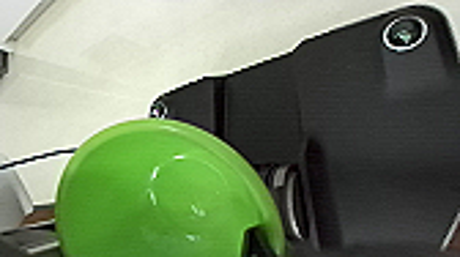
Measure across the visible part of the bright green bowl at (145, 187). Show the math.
True size ≈ 12.3 cm
Edges: (58, 187), (264, 187)
Apparent size = 264 − 58 = 206 px
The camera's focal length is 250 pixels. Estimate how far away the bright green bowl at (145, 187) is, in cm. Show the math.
Distance = focal length × true size ÷ apparent size = 250 × 12.3 ÷ 206 = 14.9 cm
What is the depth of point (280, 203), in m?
0.34
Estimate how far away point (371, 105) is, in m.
0.39
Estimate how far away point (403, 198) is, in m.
0.35
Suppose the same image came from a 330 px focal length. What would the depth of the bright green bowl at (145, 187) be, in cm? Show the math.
Distance = focal length × true size ÷ apparent size = 330 × 12.3 ÷ 206 = 19.7 cm
